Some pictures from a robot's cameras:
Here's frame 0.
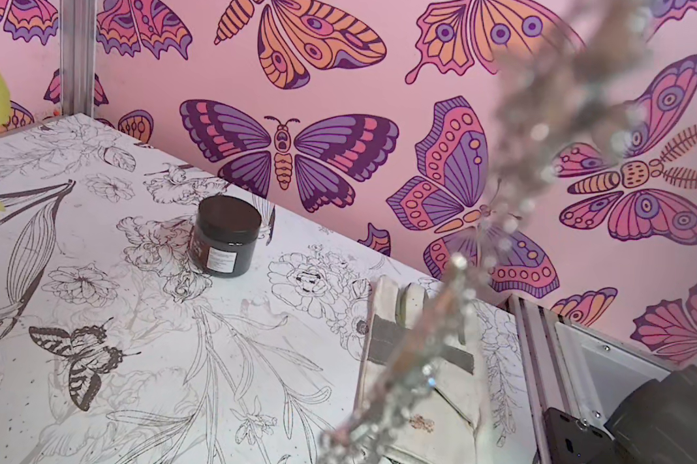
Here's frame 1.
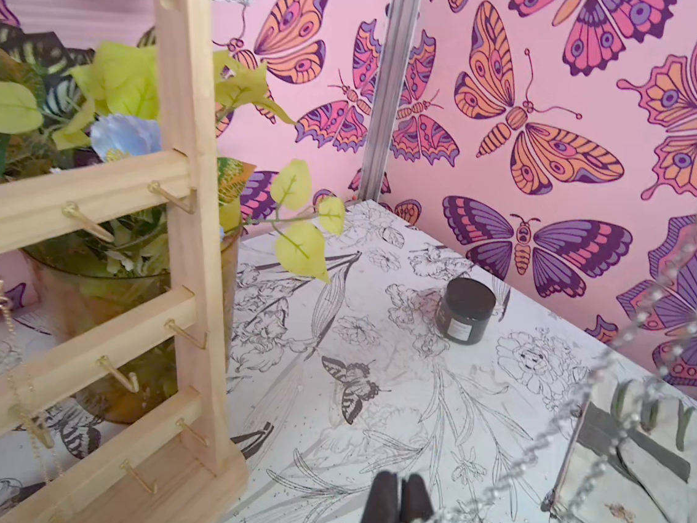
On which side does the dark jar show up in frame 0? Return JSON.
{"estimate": "left"}
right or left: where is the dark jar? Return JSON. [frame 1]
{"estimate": "right"}
